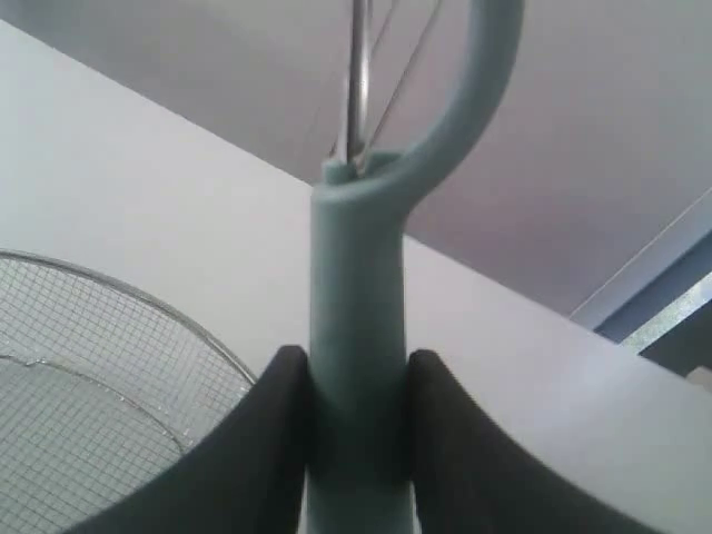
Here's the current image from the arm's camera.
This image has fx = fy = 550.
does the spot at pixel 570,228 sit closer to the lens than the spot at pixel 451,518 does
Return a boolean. false
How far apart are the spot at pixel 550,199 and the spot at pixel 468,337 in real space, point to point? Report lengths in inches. 23.0in
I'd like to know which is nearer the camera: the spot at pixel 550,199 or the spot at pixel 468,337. the spot at pixel 468,337
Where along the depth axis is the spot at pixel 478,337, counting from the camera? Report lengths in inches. 22.5in
